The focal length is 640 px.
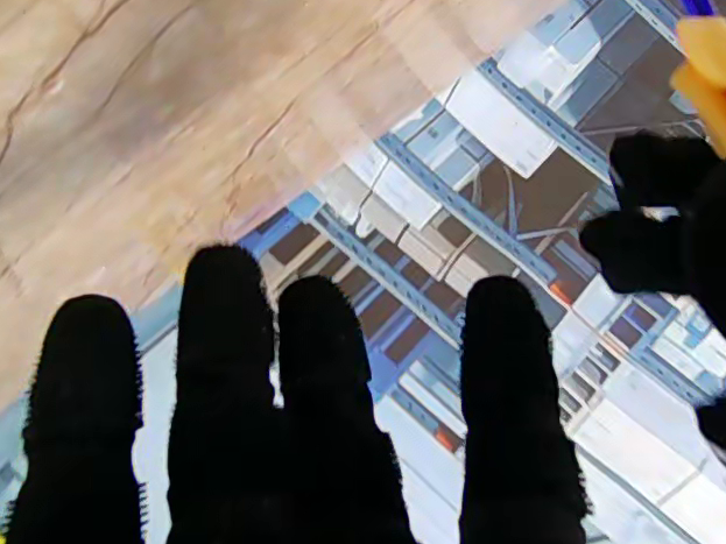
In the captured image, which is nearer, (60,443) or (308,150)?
(60,443)

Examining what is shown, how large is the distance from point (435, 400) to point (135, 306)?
231 millimetres

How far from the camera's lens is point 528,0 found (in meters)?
0.560

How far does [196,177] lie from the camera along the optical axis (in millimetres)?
334

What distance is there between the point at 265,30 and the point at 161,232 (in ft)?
0.488

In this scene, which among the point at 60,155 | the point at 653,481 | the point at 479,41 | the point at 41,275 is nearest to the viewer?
the point at 60,155

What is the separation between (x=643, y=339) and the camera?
1.802 ft

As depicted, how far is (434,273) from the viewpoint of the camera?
534 mm

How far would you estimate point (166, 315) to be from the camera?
476mm

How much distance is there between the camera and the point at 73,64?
19.1 centimetres

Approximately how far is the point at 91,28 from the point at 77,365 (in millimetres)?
110

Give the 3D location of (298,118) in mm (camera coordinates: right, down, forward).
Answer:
(-38, -91, 375)

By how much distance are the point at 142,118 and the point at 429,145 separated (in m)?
0.380

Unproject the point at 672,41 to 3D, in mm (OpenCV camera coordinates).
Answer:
(347, -259, 717)

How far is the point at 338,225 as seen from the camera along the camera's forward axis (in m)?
0.535

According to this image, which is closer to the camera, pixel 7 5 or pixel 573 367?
pixel 7 5

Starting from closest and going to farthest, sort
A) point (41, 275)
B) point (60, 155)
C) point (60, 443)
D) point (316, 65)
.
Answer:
point (60, 443) → point (60, 155) → point (41, 275) → point (316, 65)

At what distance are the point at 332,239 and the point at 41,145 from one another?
0.329 metres

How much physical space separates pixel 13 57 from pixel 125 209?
0.135m

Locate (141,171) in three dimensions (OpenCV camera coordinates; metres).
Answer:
(-0.098, -0.044, 0.281)

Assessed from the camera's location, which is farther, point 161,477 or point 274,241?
point 274,241

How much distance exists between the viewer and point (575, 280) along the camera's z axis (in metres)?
0.561

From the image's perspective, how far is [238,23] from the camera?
240 millimetres
